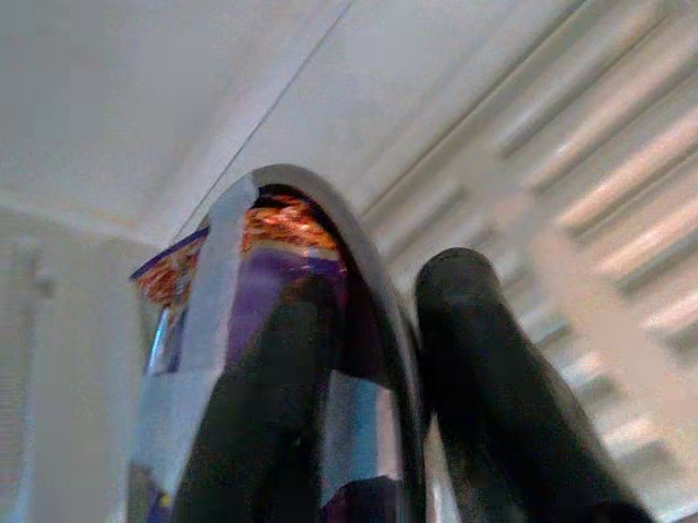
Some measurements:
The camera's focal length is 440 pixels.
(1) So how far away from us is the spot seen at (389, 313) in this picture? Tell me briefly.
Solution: 84 mm or so.
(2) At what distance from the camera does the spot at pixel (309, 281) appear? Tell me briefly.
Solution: Maybe 93 mm.
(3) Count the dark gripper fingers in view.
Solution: There are two dark gripper fingers.
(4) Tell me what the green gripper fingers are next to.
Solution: The gripper fingers are black, not green.
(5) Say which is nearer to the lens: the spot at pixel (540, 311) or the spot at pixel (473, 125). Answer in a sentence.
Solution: The spot at pixel (540, 311) is in front.
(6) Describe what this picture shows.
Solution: Two dark gripper fingers straddle the curved grey rim of a container holding a shiny purple and orange packet, with a white slatted surface behind.
